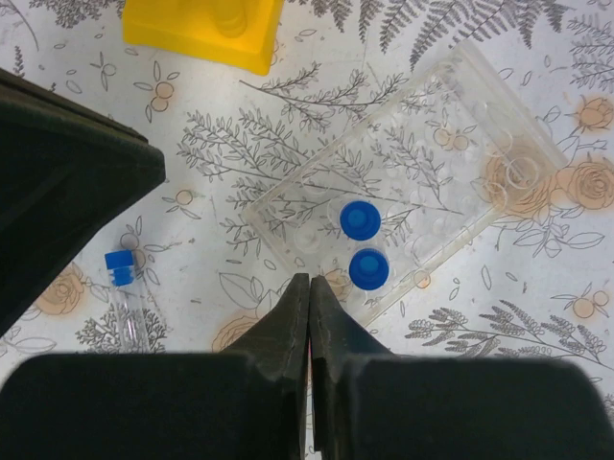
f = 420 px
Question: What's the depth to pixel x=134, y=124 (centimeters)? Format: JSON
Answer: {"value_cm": 22.1}

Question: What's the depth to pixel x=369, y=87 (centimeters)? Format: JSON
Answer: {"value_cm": 22.4}

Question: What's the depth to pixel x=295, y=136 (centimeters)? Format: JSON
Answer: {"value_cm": 22.2}

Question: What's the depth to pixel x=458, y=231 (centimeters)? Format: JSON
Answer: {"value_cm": 22.0}

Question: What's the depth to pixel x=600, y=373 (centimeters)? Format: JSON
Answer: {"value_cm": 21.7}

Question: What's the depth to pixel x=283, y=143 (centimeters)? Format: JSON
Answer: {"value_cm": 22.1}

